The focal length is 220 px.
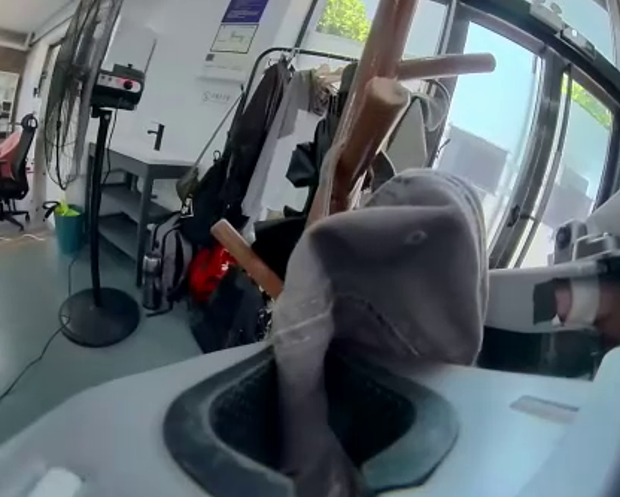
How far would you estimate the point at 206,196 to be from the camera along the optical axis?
3.402ft

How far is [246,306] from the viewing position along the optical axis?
93.7 cm

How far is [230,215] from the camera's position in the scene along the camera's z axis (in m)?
1.095

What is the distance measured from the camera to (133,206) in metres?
1.172

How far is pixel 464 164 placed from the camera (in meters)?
1.188

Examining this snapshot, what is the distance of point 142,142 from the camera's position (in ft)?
4.179

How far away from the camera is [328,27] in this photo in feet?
3.714

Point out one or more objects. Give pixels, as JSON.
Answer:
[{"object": "pedestal fan", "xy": [97, 152]}, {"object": "red office chair", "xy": [3, 173]}]

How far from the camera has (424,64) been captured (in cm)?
13.1

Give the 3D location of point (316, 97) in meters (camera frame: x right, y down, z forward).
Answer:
(0.034, -0.688, 0.900)

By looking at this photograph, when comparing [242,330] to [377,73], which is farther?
[242,330]

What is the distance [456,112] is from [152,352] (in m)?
2.098

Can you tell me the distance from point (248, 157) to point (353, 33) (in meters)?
1.220

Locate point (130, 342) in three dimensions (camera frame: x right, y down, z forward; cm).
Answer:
(-80.9, 44.2, 82.1)

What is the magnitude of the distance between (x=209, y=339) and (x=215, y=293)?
0.751ft

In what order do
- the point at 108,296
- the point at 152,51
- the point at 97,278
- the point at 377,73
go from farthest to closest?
1. the point at 152,51
2. the point at 108,296
3. the point at 97,278
4. the point at 377,73

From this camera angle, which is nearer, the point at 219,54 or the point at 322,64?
the point at 322,64

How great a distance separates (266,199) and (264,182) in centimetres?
8.1
